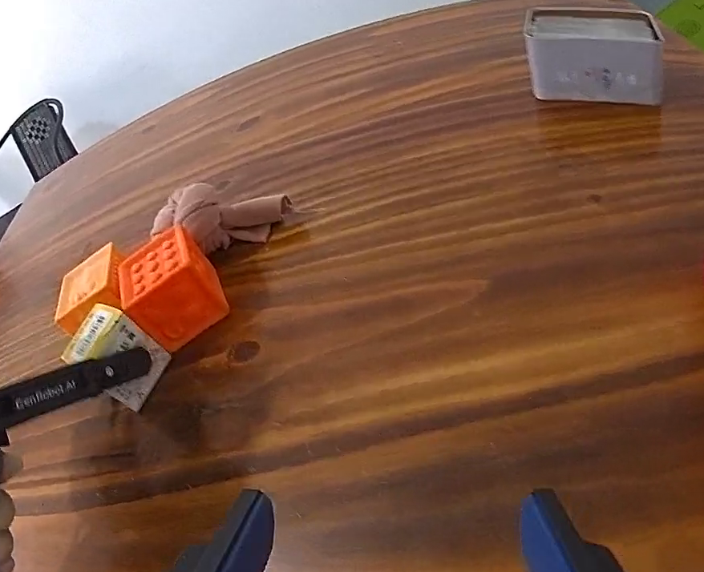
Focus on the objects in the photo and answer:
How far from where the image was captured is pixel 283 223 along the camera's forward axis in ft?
1.178

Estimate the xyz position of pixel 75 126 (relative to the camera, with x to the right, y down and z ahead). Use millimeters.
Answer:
(-1313, -812, 2003)

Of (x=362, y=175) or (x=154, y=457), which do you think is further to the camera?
(x=362, y=175)

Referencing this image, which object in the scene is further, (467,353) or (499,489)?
(467,353)

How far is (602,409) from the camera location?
19.3 cm

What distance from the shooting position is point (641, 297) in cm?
22.2

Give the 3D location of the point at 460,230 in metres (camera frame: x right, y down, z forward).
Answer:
(0.065, -0.035, 0.293)

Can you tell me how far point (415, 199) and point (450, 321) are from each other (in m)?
0.108

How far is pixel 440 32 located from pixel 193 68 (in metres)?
1.627

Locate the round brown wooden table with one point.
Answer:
(446, 307)

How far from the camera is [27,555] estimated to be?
9.82 inches

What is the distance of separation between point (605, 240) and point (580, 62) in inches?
6.65

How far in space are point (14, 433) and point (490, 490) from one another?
380 mm

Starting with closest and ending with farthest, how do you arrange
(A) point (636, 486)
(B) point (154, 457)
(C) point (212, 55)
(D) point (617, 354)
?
(A) point (636, 486) < (D) point (617, 354) < (B) point (154, 457) < (C) point (212, 55)

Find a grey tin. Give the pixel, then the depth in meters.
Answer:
(594, 58), 0.316 meters

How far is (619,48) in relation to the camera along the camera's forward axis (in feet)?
0.985

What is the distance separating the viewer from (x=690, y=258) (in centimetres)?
22.6

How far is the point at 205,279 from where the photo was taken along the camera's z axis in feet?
0.978

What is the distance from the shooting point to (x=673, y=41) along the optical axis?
1.283 ft
